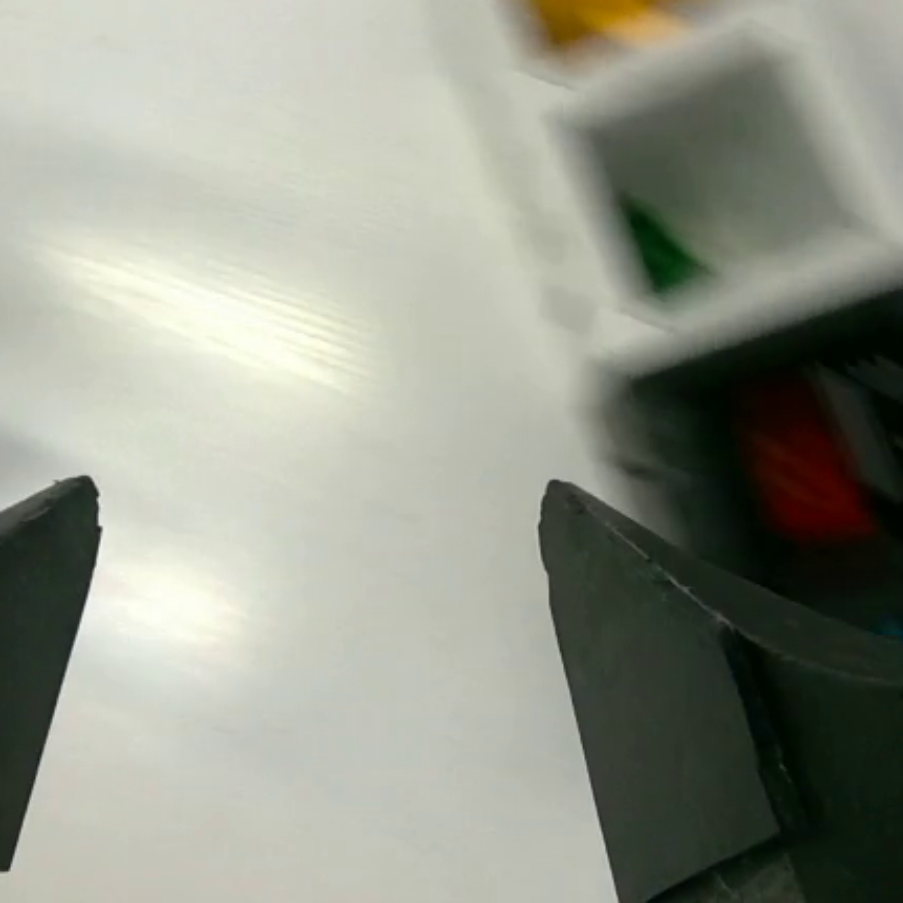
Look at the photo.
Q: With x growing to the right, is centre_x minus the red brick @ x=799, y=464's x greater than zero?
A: no
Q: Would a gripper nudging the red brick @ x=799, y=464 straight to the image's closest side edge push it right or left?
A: right
